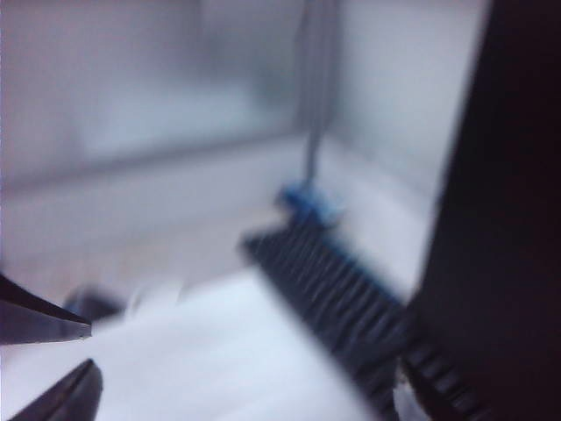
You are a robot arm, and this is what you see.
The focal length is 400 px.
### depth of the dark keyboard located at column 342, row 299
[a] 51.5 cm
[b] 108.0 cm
[a] 51.5 cm

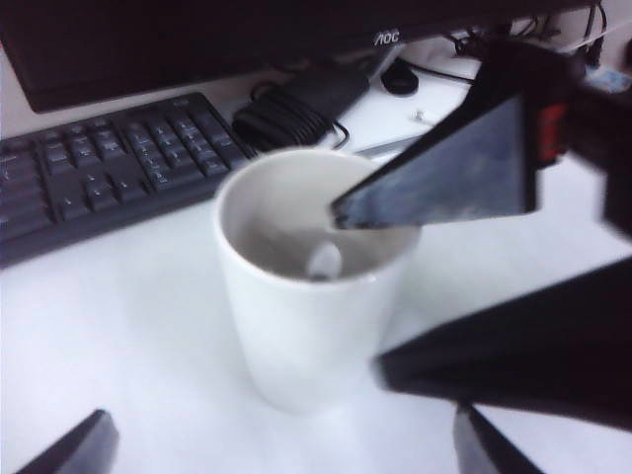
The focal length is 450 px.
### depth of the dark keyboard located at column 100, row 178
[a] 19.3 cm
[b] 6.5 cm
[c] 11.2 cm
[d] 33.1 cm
[d] 33.1 cm

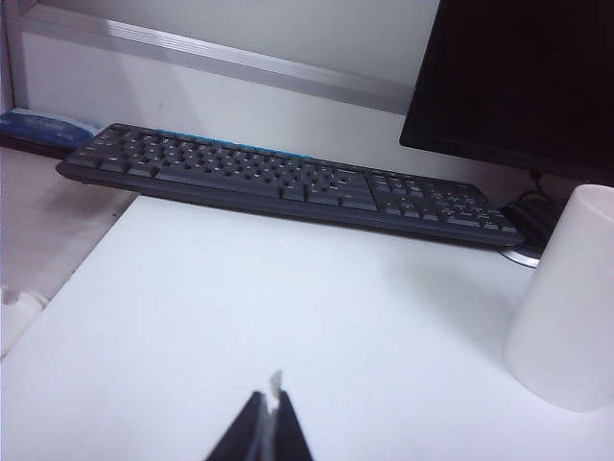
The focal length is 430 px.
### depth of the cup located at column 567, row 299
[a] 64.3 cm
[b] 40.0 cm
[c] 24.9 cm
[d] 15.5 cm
[c] 24.9 cm

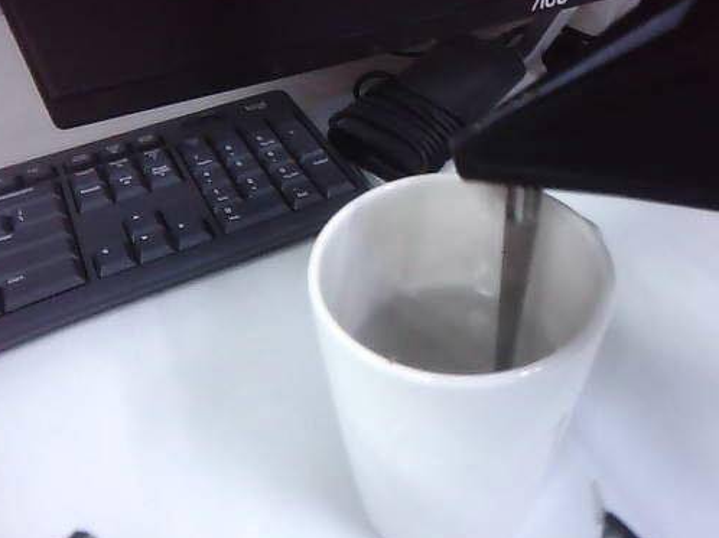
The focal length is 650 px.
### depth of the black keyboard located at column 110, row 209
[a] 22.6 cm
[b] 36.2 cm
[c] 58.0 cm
[b] 36.2 cm

